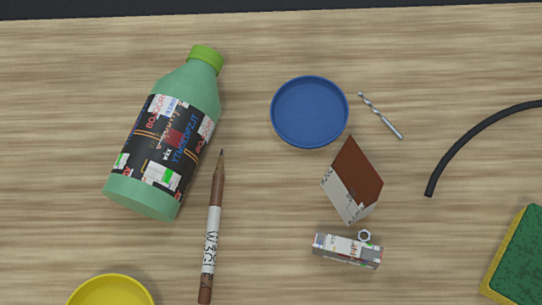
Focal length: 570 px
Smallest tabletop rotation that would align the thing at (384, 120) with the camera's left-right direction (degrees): 53 degrees
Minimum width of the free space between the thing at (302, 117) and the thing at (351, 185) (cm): 2cm
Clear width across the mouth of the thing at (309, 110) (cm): 6cm
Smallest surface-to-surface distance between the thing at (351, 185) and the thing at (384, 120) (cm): 5cm
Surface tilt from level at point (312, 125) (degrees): 0 degrees
